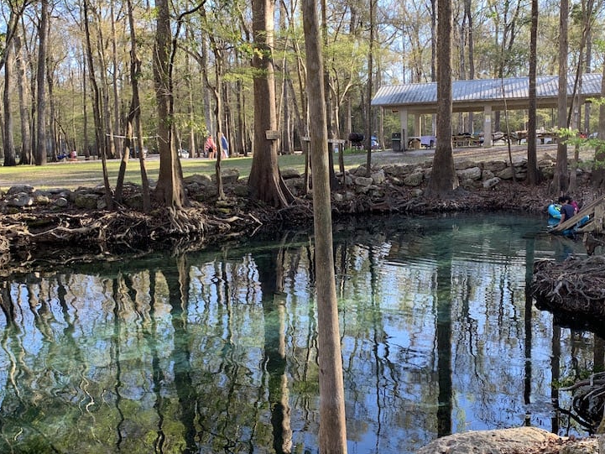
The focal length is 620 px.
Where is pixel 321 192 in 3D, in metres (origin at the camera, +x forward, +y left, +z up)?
(3.16, -0.10, 0.17)

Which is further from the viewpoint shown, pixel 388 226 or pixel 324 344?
pixel 388 226

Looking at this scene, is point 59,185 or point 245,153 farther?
point 245,153

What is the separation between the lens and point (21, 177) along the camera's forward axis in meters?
20.9

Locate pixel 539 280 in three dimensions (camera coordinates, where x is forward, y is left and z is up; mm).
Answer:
(10092, -3943, -891)

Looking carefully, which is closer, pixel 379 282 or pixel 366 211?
pixel 379 282

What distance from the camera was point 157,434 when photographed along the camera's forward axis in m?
5.78

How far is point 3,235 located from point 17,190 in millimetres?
2105

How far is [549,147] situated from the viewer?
27.4m

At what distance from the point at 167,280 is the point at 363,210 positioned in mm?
10246

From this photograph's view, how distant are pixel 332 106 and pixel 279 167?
3.01m

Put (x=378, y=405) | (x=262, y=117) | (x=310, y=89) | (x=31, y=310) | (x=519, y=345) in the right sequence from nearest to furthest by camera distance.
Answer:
1. (x=310, y=89)
2. (x=378, y=405)
3. (x=519, y=345)
4. (x=31, y=310)
5. (x=262, y=117)

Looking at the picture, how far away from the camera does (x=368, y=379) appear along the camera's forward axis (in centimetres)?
696

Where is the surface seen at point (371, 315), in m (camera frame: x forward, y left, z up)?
(9.51, -1.07, -1.38)

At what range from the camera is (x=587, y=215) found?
50.5ft

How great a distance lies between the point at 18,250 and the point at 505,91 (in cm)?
2076

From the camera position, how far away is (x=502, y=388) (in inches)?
258

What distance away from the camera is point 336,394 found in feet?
10.8

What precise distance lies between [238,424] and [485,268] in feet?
26.6

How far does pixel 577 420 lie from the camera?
566 centimetres

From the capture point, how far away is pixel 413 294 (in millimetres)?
10793

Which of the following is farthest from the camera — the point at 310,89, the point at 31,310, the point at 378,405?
the point at 31,310

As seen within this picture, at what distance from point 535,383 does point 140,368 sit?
4638mm
